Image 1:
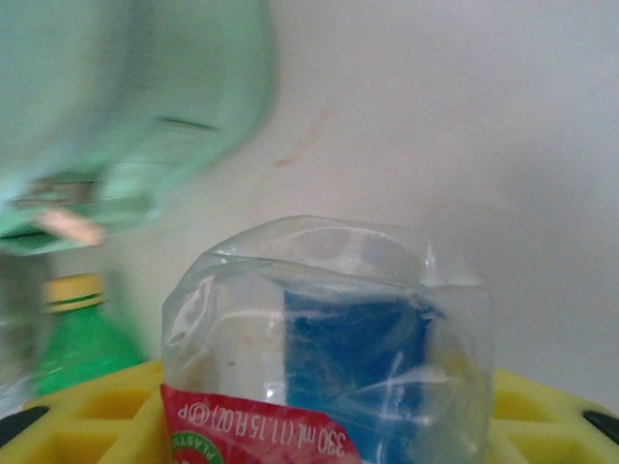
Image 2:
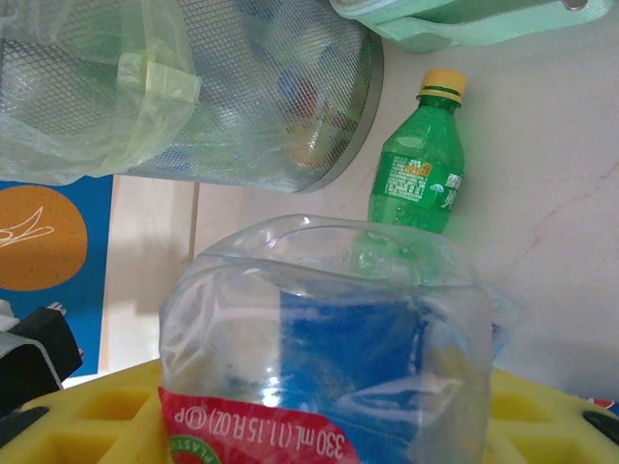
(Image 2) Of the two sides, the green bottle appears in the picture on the right.
